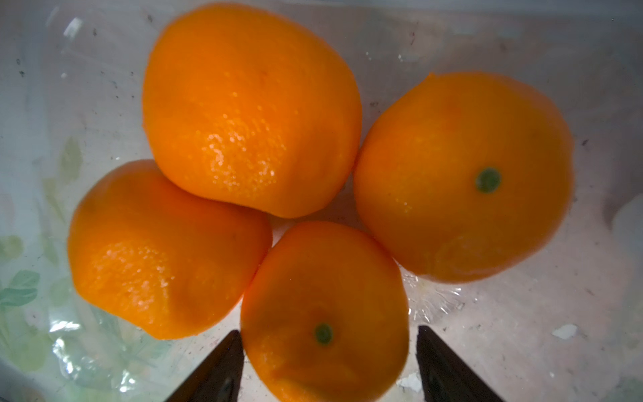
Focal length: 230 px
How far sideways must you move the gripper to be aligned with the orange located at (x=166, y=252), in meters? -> My estimate is 0.053 meters left.
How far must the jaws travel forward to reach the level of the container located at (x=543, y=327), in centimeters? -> 2.9 centimeters from the fingertips.
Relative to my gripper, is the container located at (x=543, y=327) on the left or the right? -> Going by the photo, right.
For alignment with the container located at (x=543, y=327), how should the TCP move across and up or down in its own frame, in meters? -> Move 0.130 meters right and 0.032 meters down.
